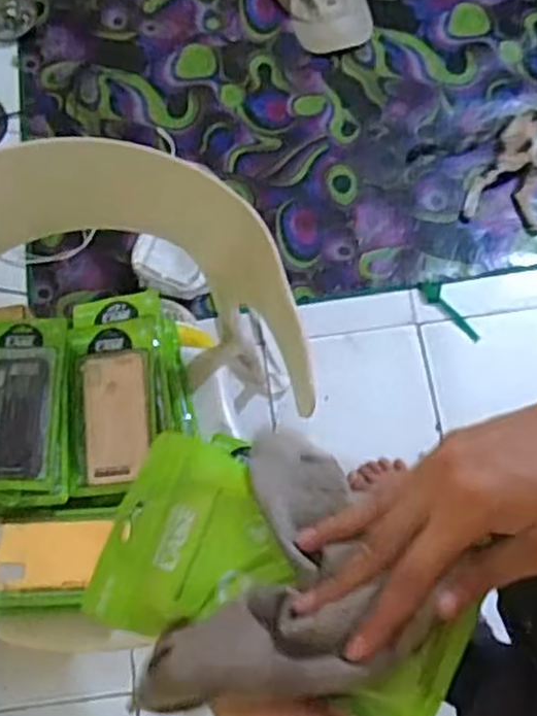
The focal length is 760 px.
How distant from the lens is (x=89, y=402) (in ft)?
3.01

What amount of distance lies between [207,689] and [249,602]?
47 millimetres

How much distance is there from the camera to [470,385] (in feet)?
4.72

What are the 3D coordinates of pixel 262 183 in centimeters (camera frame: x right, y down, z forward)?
(-1.5, -35.1, 157.3)

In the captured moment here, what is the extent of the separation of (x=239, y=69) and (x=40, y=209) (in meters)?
0.97

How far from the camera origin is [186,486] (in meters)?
0.42

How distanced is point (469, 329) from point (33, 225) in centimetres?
90.2

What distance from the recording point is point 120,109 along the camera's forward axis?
1615 mm

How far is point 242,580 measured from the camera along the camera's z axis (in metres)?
0.39

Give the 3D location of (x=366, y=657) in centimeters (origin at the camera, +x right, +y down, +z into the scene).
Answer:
(4.3, 13.3, 33.2)

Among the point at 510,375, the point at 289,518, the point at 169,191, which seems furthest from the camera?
the point at 510,375

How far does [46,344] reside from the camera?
91.0 cm

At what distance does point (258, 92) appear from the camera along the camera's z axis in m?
1.64

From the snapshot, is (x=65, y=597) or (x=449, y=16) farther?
(x=449, y=16)

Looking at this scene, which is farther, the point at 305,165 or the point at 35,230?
the point at 305,165

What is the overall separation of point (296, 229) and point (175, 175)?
0.78 metres

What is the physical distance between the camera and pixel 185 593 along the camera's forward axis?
1.310 feet

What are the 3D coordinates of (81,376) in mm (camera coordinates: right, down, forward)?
(-228, 24, 921)

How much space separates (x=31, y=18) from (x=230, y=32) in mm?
435

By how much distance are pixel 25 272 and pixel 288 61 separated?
2.361 ft

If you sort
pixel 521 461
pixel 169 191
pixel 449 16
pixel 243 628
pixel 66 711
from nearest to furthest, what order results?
pixel 521 461 < pixel 243 628 < pixel 169 191 < pixel 66 711 < pixel 449 16

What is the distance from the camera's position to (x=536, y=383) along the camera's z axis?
1.45 m
